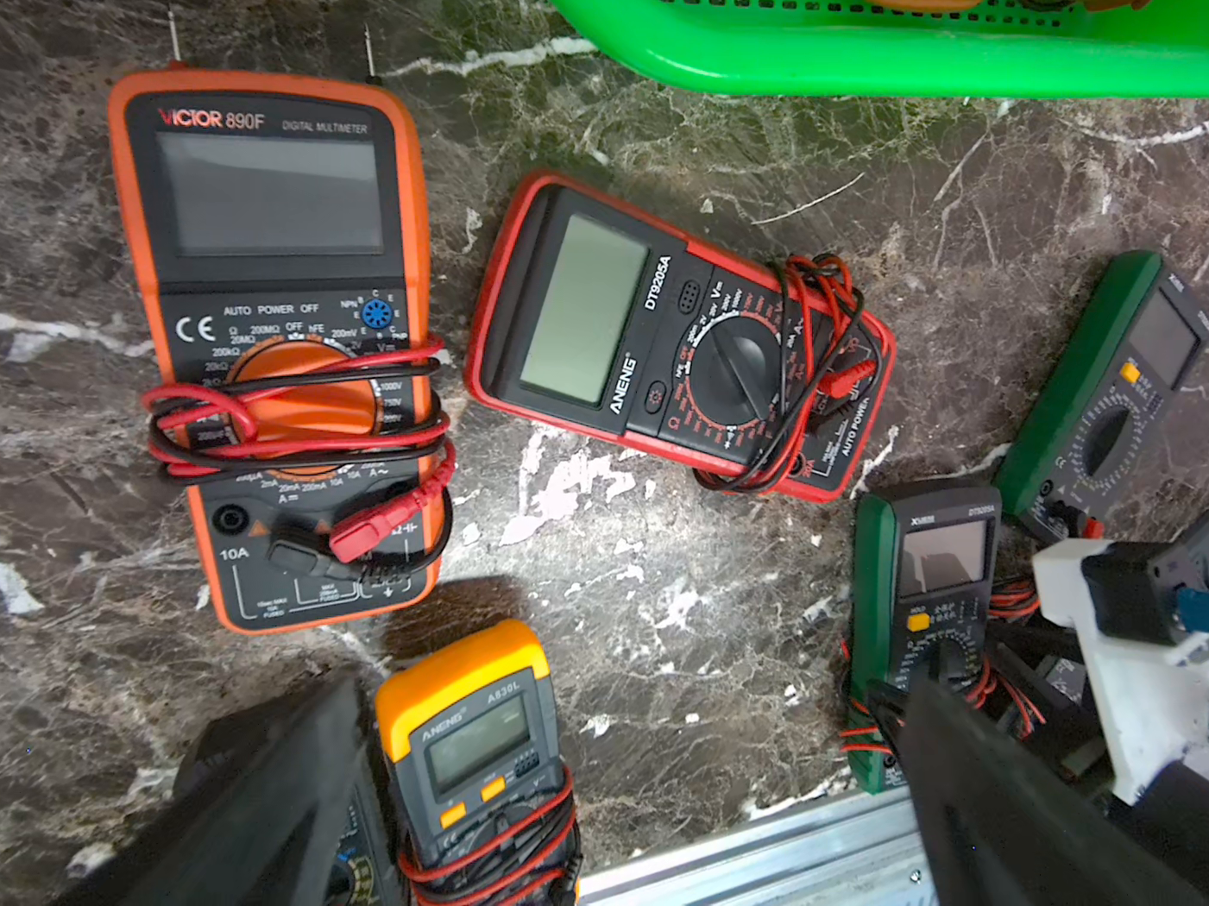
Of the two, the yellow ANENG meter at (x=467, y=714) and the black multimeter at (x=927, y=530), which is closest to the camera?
The yellow ANENG meter.
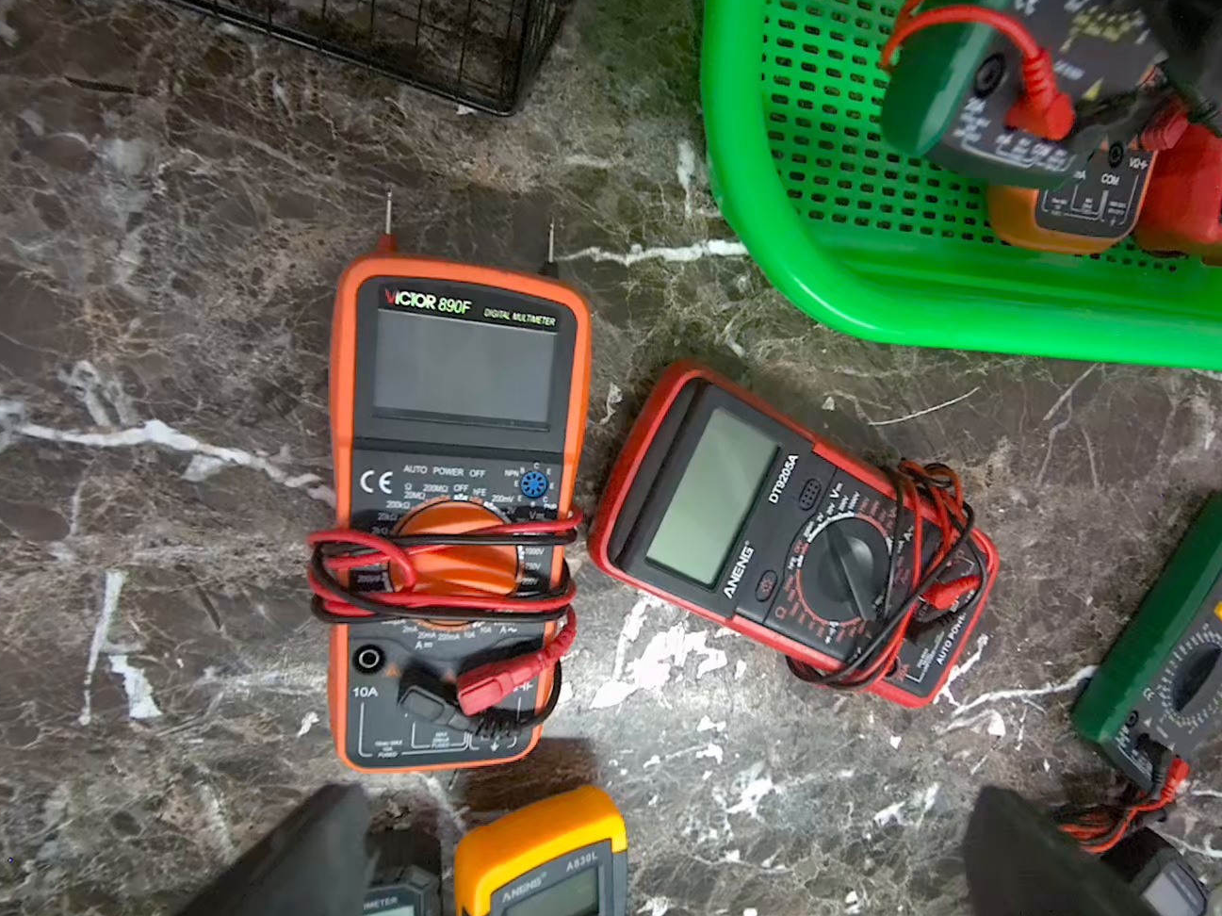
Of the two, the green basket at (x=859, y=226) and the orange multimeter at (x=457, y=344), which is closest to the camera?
The orange multimeter.
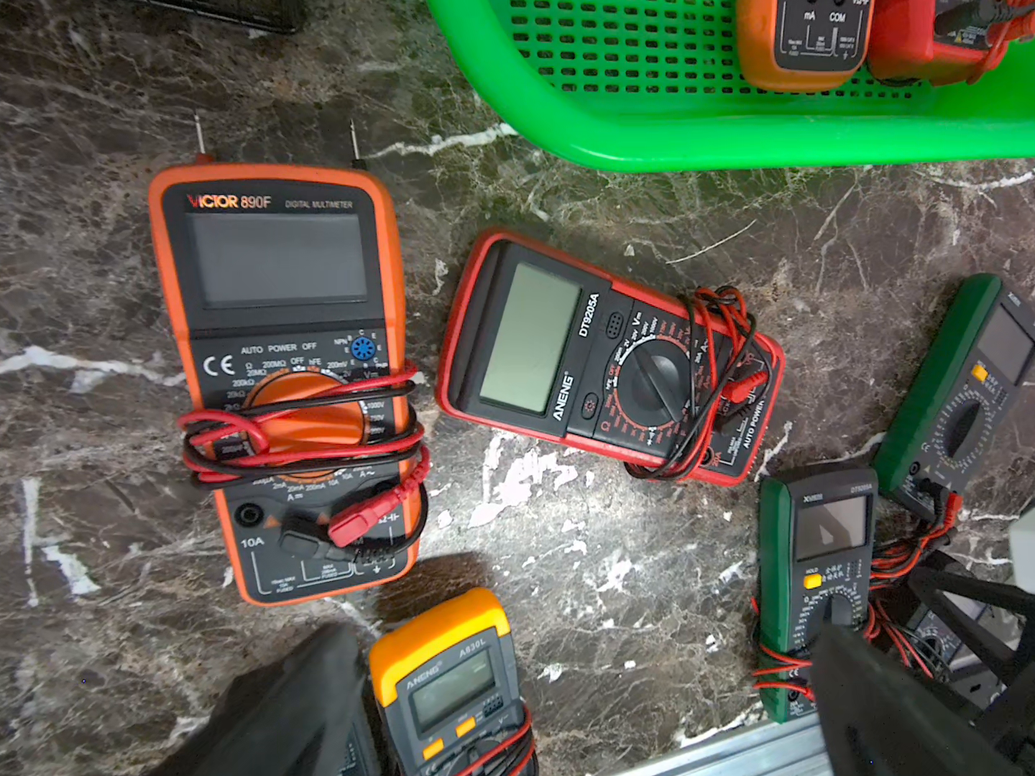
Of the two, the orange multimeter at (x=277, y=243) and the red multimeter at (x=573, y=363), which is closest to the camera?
The orange multimeter.
